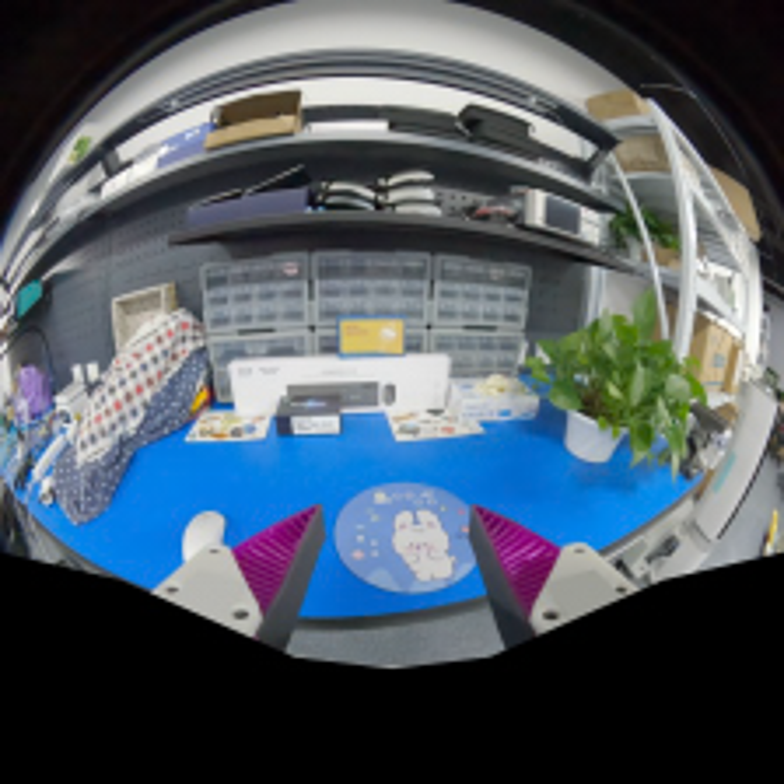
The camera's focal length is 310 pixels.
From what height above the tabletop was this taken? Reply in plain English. The lens's height over the tabletop is 35.3 cm.
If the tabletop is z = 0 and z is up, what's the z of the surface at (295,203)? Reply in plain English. Relative to the tabletop, the height of the surface at (295,203) is 49.0 cm.
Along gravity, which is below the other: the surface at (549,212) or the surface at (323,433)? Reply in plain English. Of the surface at (549,212) and the surface at (323,433), the surface at (323,433) is lower.
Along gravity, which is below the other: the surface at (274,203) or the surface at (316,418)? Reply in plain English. The one that's lower is the surface at (316,418).
